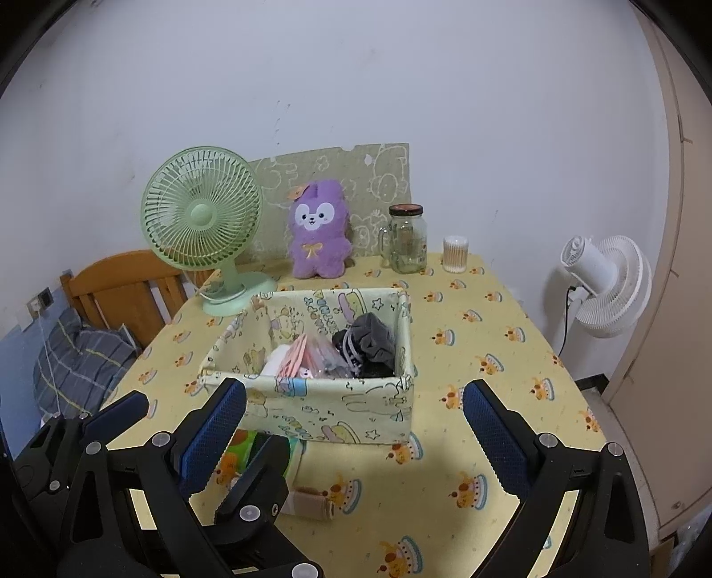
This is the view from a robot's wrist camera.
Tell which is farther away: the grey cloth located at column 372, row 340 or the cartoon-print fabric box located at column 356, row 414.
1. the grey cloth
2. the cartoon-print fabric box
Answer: 1
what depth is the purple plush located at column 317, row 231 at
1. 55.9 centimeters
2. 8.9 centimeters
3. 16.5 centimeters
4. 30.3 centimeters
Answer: 1
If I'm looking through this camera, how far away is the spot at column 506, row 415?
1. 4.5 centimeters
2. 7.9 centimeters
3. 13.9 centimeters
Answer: 2
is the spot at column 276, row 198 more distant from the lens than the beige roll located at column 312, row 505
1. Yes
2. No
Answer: 1
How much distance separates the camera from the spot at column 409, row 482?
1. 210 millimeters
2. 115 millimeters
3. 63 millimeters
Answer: 1
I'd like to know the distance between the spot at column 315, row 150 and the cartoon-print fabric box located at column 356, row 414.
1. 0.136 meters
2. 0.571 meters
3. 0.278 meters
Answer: 2
